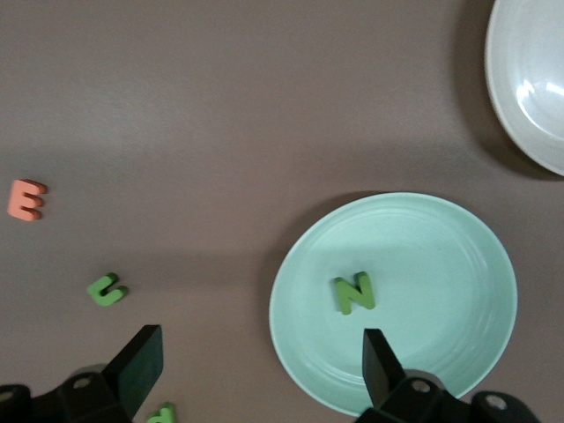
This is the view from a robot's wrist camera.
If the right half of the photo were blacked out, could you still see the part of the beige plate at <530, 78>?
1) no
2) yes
1)
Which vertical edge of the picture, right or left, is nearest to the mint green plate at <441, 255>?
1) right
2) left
1)
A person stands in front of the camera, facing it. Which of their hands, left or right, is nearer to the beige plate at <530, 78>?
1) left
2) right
1)
